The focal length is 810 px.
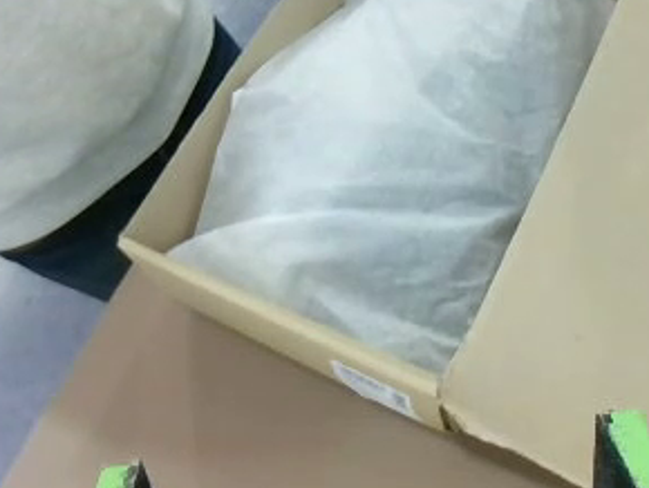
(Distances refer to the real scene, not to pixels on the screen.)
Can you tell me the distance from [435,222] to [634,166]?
0.404 feet

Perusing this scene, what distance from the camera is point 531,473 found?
19.28 inches

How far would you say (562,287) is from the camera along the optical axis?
1.393ft

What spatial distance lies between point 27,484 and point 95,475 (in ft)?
0.19

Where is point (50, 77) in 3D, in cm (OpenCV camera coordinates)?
(-22.2, -13.2, 62.0)

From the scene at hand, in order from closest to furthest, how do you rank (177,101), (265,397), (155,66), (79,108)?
(265,397), (79,108), (155,66), (177,101)

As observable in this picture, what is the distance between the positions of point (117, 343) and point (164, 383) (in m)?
0.05

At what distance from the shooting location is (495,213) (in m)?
0.48

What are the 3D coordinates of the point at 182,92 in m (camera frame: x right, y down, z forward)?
(-0.142, -0.149, 0.789)

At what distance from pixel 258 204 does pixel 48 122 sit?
25.4cm

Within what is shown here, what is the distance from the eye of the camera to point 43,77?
0.61 m

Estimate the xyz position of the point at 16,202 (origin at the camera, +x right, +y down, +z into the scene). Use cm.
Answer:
(-27.6, -3.4, 69.2)

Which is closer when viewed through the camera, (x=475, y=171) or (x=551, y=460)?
(x=551, y=460)

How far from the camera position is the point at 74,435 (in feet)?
1.85

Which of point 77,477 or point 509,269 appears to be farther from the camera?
point 77,477

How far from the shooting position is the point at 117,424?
56.2cm

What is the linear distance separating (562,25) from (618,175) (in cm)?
13.4

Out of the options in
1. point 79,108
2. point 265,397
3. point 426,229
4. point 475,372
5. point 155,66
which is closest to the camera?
point 475,372

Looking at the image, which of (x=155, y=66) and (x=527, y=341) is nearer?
(x=527, y=341)

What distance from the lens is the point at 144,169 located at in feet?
2.67

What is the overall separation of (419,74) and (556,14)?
10.8 centimetres

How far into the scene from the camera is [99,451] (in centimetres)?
55.8

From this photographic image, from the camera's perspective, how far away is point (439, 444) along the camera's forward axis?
510 mm
